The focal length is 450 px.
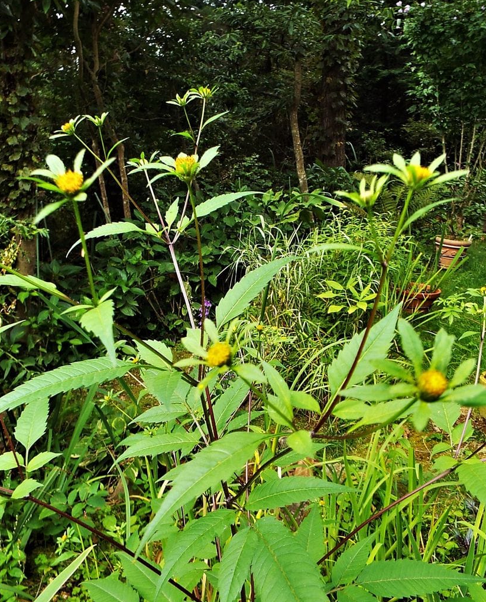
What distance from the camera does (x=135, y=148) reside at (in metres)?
3.93

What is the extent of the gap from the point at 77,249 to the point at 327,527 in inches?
108

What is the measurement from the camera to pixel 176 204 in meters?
0.80

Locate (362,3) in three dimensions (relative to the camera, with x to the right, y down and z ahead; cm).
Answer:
(112, -277, 427)

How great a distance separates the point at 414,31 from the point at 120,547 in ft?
22.4

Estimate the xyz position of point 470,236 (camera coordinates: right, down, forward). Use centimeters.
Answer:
(213, -60, 424)

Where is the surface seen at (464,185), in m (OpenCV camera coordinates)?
(2.82, -1.46, 5.78)

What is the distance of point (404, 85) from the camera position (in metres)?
8.57

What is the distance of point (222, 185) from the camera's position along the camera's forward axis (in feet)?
13.5

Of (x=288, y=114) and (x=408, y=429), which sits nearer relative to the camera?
(x=408, y=429)

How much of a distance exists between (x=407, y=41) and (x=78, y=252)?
20.6 feet

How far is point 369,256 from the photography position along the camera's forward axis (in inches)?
122

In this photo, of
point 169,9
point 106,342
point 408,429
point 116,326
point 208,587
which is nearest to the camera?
point 106,342

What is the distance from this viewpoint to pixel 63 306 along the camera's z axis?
8.87ft

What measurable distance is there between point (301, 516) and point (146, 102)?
3.91 metres

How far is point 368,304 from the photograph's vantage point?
2488 mm

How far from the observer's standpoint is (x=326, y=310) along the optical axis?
2.76 metres

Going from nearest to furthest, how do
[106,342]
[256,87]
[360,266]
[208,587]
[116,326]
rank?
[106,342] → [116,326] → [208,587] → [360,266] → [256,87]

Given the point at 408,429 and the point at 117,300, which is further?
the point at 117,300

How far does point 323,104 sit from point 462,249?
325 cm

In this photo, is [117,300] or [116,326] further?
[117,300]

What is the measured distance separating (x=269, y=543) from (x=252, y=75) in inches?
205

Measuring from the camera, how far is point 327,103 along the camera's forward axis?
5043mm
